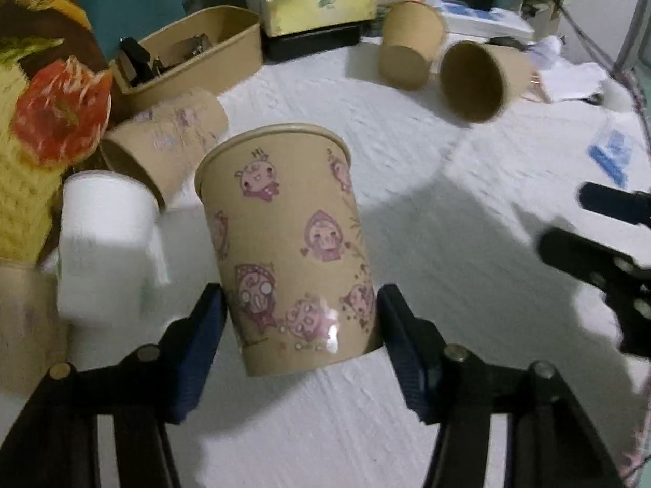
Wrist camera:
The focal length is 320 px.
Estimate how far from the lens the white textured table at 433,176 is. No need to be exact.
~22cm

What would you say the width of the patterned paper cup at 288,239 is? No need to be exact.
~5cm

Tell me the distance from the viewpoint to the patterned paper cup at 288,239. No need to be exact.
~10cm

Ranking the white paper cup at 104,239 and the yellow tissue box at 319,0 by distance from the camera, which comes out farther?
the yellow tissue box

